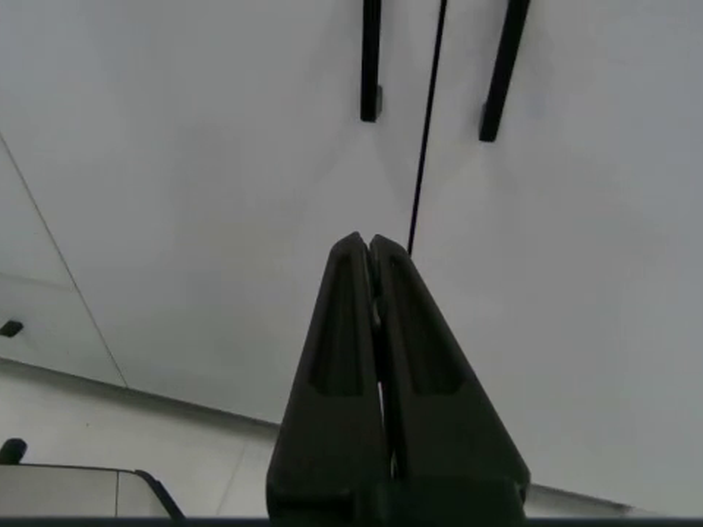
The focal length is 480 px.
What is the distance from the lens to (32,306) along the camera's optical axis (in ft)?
2.040

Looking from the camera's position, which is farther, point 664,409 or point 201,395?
point 201,395

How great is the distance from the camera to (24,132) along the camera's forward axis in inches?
16.51

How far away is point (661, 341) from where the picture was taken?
422 mm

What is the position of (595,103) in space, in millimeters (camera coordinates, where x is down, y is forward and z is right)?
(-98, 294, 149)

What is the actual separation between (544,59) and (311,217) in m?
0.221

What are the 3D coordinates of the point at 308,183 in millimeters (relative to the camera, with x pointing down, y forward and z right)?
(-67, 400, -37)

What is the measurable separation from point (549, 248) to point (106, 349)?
586 millimetres

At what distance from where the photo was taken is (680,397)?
0.464 meters

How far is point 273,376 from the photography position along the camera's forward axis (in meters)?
0.614

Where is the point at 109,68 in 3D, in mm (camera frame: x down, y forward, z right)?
(-151, 359, -187)

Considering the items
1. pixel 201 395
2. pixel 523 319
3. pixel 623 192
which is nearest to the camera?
pixel 623 192

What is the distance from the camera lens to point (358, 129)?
35.9 centimetres

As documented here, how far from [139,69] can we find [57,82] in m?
0.081

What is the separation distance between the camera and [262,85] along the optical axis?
348 millimetres

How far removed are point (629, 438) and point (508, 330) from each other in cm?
21.9

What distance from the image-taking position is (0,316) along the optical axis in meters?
0.662

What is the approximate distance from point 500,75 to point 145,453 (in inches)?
29.38

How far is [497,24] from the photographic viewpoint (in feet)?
0.905

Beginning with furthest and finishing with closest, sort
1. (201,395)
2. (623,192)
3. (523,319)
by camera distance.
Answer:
(201,395)
(523,319)
(623,192)

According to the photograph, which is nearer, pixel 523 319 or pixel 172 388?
pixel 523 319

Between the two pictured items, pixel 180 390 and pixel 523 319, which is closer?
pixel 523 319

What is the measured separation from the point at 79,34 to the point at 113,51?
0.026 meters
